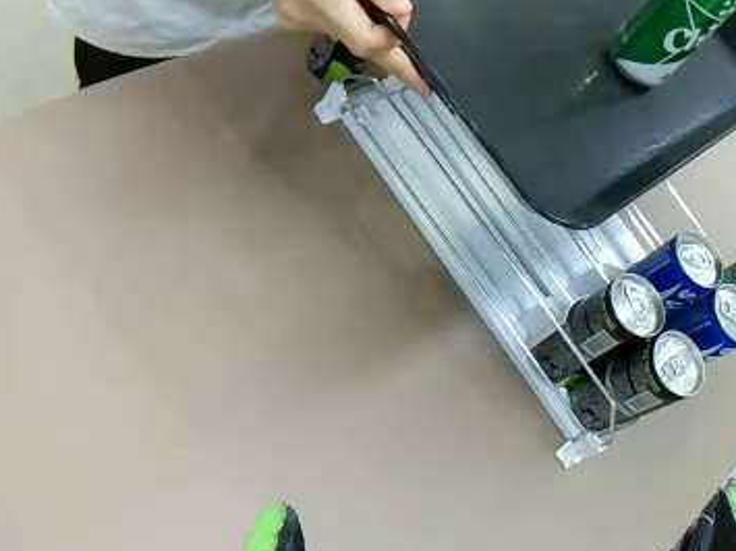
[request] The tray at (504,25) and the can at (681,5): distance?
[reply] Roughly 127 mm.
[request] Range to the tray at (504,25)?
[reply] Roughly 515 mm.
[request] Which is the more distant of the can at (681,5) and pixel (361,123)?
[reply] Pixel (361,123).
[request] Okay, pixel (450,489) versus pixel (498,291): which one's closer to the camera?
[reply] Pixel (450,489).
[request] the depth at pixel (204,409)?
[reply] Roughly 512 mm.
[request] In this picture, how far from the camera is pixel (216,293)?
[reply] Roughly 551 mm.
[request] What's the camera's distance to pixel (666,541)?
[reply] Roughly 603 mm.
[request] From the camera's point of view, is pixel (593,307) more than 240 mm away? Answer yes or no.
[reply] Yes.
